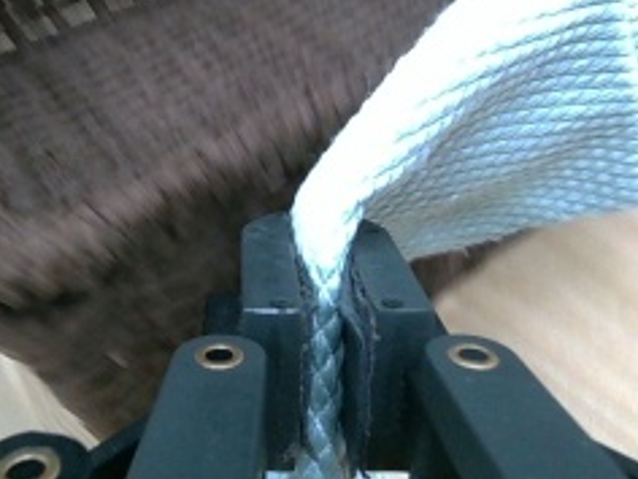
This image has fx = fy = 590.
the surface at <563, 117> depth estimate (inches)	4
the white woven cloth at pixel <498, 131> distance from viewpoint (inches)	4
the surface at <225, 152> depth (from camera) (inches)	4
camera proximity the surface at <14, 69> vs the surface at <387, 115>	surface at <387, 115>
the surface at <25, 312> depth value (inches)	4
